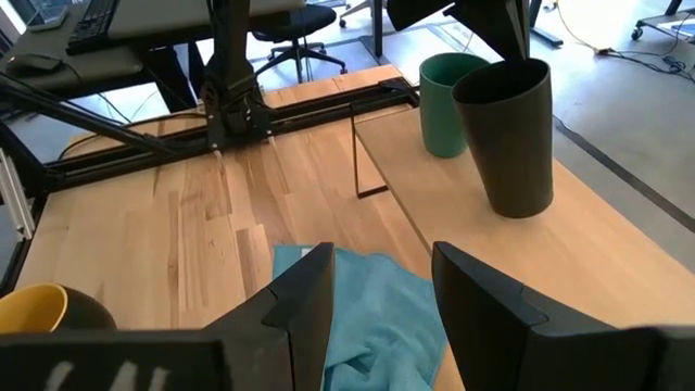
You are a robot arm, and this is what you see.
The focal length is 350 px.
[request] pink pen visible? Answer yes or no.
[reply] no
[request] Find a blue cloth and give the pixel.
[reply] column 369, row 316
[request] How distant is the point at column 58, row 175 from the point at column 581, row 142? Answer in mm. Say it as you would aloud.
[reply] two thousand four hundred seventeen millimetres
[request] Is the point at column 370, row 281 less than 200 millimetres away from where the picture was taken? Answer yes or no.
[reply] no
